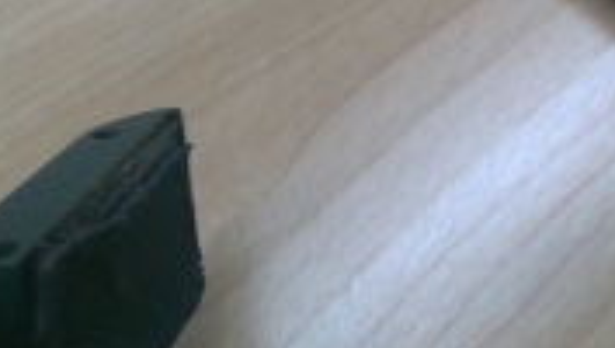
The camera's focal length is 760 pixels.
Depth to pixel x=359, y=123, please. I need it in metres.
approx. 0.126 metres
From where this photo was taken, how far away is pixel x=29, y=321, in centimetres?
approx. 6.9 centimetres
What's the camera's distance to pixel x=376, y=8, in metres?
approx. 0.135 metres
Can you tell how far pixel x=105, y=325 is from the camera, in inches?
approx. 3.1 inches
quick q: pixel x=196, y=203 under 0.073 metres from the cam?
nope
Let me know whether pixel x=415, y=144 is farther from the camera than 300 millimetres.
nope
